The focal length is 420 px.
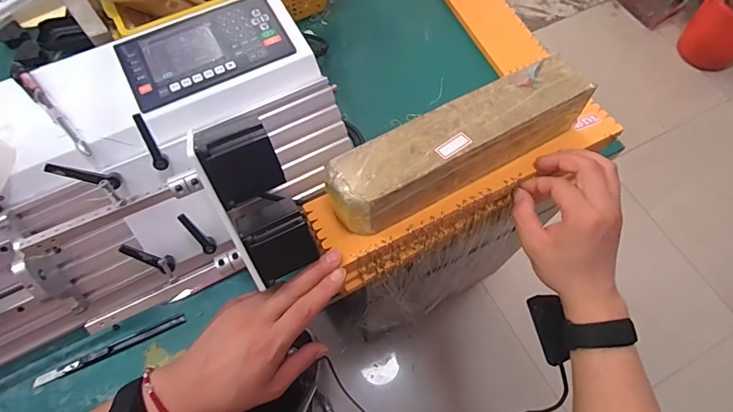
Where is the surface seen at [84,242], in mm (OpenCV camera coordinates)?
(-280, 37, 417)

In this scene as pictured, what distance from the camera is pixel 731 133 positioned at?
146.6 cm

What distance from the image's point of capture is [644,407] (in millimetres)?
359

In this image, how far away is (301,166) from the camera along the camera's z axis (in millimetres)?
473

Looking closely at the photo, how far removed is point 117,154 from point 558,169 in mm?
443

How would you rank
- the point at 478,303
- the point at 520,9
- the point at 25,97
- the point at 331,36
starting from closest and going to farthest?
the point at 25,97, the point at 331,36, the point at 478,303, the point at 520,9

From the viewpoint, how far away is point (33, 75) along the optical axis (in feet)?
1.405

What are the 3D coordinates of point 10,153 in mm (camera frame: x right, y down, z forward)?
(-335, -49, 395)

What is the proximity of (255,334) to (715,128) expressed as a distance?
176.3 cm

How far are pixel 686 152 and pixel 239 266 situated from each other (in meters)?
1.666

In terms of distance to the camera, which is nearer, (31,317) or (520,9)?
(31,317)

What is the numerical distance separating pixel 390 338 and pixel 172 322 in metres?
0.782

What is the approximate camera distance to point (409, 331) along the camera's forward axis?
1.176m

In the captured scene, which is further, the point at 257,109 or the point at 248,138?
the point at 257,109

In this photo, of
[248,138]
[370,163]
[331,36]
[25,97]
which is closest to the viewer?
[248,138]

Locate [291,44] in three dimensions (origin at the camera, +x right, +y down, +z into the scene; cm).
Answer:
(-8.1, -17.7, 45.7)

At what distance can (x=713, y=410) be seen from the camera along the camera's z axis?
1.104 meters

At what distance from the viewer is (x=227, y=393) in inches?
14.58

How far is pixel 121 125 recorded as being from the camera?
420 mm

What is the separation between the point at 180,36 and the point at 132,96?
0.285 ft

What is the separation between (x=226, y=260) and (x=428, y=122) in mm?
226

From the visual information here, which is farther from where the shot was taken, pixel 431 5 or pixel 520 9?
pixel 520 9

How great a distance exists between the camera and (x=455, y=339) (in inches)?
45.36
